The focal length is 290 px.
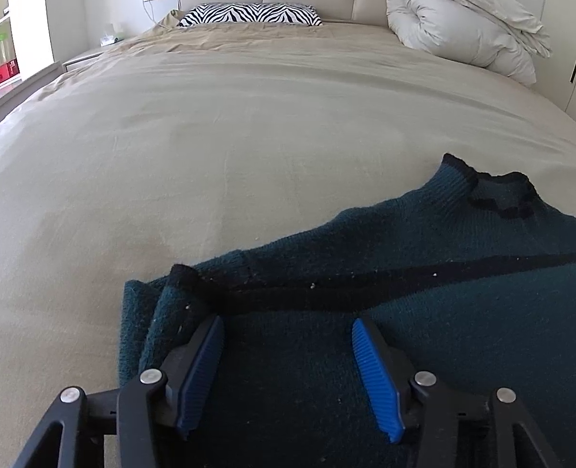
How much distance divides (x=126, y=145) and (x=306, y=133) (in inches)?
5.86

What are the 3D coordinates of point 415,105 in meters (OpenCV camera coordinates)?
(0.163, -0.166, 0.326)

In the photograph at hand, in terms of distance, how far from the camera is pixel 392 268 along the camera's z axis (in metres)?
0.132

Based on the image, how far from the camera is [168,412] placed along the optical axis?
6.1cm

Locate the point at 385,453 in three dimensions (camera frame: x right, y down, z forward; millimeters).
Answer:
(34, 76, 76)

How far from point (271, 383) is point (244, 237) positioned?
0.243 ft

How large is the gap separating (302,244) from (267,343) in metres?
0.050

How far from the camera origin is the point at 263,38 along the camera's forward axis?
26.83 inches

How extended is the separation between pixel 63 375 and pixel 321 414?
103 mm

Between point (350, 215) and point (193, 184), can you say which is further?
point (193, 184)

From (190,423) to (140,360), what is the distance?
3.7 cm

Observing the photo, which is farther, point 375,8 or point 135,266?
point 375,8

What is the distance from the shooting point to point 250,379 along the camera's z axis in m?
0.094

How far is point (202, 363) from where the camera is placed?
82 mm

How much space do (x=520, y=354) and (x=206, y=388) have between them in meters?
0.139

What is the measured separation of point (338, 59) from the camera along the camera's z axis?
49.1 centimetres

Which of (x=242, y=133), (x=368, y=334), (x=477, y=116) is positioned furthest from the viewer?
(x=477, y=116)

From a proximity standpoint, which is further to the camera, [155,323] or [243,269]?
[243,269]

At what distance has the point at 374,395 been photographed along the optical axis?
0.259 ft

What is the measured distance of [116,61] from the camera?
0.477 m

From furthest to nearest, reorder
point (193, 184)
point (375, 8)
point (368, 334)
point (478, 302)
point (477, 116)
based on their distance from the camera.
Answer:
point (375, 8), point (477, 116), point (193, 184), point (478, 302), point (368, 334)

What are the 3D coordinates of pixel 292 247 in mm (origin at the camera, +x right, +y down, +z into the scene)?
(2, 6, 134)

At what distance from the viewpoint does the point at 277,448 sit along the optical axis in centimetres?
7.8
